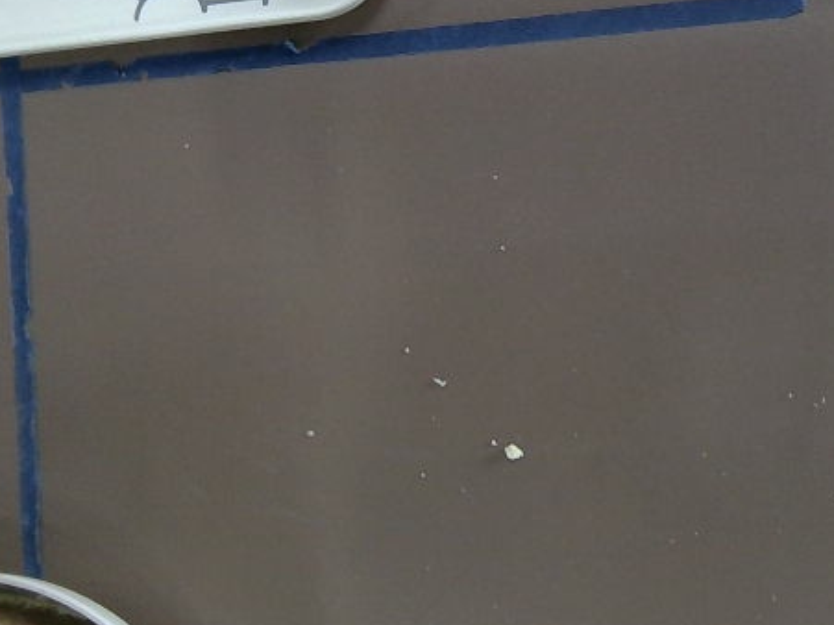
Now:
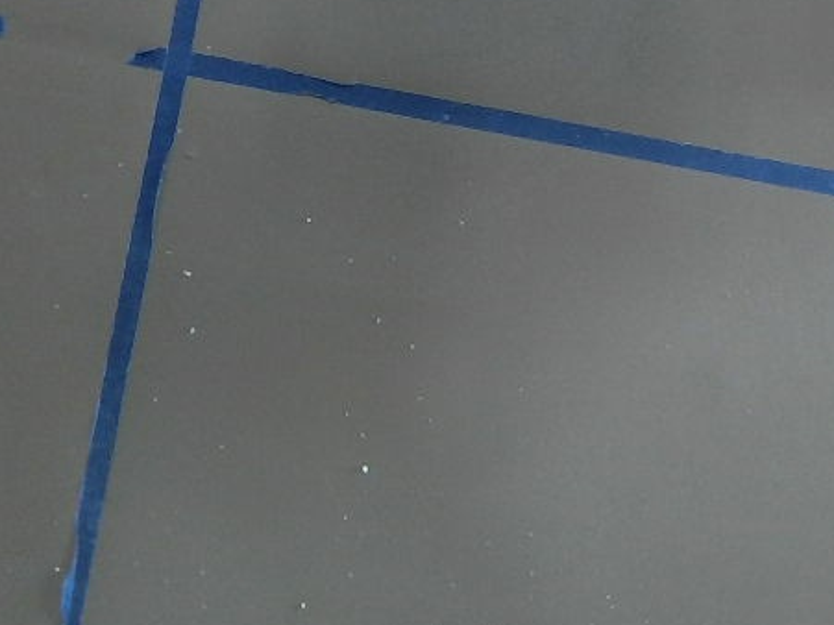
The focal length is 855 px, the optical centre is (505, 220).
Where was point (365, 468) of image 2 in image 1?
out of view
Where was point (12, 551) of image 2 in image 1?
out of view
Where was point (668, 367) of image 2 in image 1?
out of view
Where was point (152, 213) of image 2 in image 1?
out of view
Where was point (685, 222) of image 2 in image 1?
out of view
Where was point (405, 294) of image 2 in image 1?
out of view
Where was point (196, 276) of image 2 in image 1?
out of view
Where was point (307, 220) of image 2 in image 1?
out of view
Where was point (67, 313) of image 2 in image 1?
out of view
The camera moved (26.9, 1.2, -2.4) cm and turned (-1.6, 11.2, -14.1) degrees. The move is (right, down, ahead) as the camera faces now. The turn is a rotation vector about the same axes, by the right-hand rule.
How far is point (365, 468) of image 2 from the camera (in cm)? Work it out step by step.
In image 1: out of view, so can't triangulate
Estimated depth ≈ 35.5 cm
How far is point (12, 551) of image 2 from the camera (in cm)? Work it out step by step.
In image 1: out of view, so can't triangulate
Estimated depth ≈ 35.1 cm
